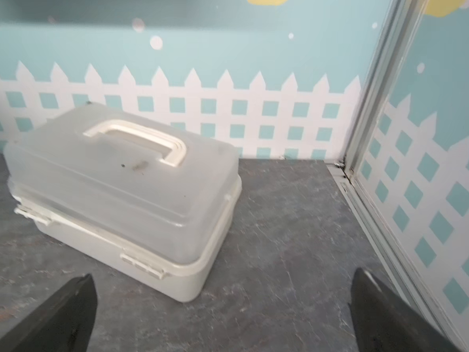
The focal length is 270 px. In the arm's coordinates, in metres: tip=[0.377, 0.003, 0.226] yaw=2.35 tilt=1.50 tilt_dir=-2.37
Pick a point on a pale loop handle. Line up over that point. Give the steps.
Pale loop handle: at (157, 137)
Where the gripper would land: below the picture
Error right in the picture: about -0.079 m
Error up in the picture: about 0.248 m
Picture right, in the arm's axes = (cos(yaw), sin(yaw)) = (cos(2.35), sin(2.35)) = (-0.703, 0.711)
Picture up, in the arm's axes = (-sin(yaw), cos(yaw)) = (-0.711, -0.703)
Move = error right * picture right + error up * picture up = -0.079 * (-0.703, 0.711) + 0.248 * (-0.711, -0.703) = (-0.121, -0.231) m
New position = tip + move = (0.377, 0.003) + (-0.121, -0.231) = (0.256, -0.228) m
Distance to move = sqrt((-0.121)^2 + (-0.231)^2) = 0.261 m
Lined up before moving (within 0.02 m)? 0.261 >= 0.02, so no
